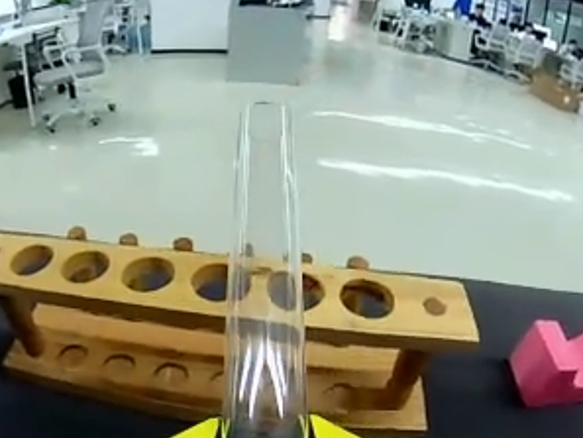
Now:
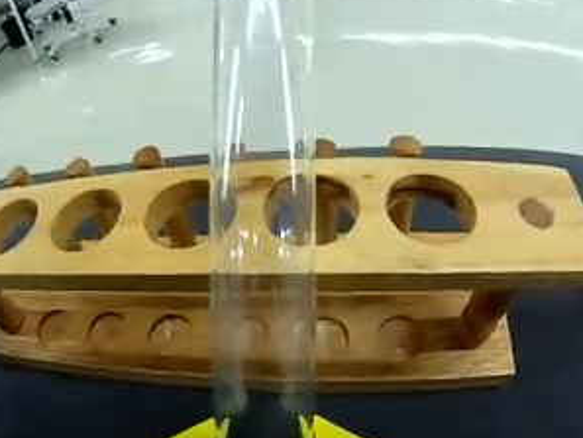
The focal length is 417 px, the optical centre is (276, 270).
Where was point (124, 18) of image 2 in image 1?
[122, 107]
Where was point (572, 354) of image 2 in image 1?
[476, 425]
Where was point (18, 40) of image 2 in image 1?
[21, 101]
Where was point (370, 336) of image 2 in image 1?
[319, 396]
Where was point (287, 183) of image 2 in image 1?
[283, 275]
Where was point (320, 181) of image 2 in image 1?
[302, 276]
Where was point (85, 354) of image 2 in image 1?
[97, 381]
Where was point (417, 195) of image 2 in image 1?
[360, 292]
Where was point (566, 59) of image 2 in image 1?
[530, 199]
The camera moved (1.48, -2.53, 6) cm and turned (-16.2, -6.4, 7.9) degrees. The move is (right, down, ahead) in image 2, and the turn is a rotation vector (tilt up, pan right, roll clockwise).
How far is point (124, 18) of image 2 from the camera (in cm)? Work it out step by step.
Match in image 1: (122, 107)
Lens distortion: too large to triangulate
Depth by eye ≈ 252.3 cm
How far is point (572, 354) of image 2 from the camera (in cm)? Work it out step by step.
Match in image 1: (476, 425)
Lens distortion: too large to triangulate
Depth by eye ≈ 14.6 cm
